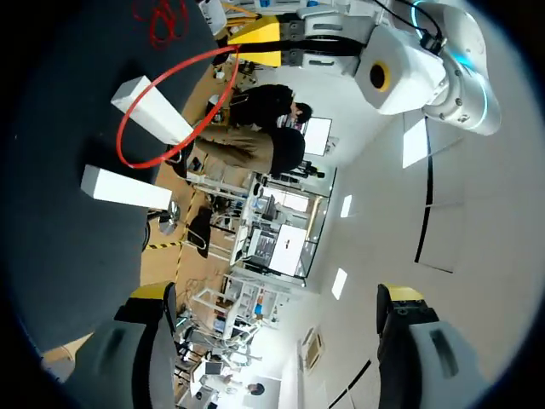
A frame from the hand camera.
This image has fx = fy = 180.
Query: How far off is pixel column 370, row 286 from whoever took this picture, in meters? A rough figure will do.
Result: 2.20
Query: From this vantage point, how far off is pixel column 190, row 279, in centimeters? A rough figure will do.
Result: 246
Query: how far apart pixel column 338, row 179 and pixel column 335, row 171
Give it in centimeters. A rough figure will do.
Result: 30
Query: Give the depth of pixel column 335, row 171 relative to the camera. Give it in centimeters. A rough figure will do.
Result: 595
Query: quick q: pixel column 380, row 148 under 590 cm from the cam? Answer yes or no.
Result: yes
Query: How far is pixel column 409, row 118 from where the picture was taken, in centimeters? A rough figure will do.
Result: 196
